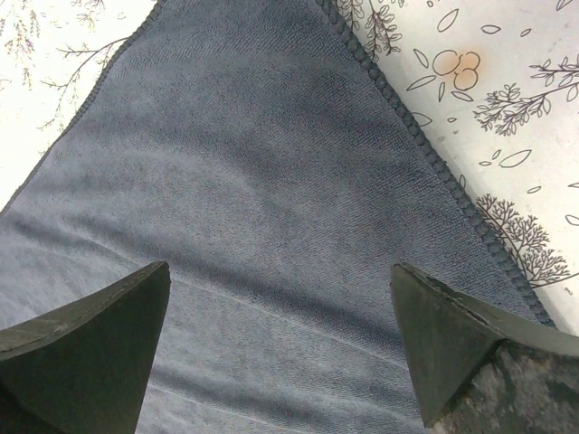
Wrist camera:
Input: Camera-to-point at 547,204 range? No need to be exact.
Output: ~151 millimetres.
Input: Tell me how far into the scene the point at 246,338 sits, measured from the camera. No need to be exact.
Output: ~264 millimetres.
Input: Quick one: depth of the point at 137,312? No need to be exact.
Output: ~115 millimetres.
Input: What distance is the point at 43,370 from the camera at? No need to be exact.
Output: ~70 millimetres.
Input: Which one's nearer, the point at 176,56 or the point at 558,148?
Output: The point at 558,148.
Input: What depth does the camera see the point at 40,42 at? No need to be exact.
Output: ~249 millimetres.
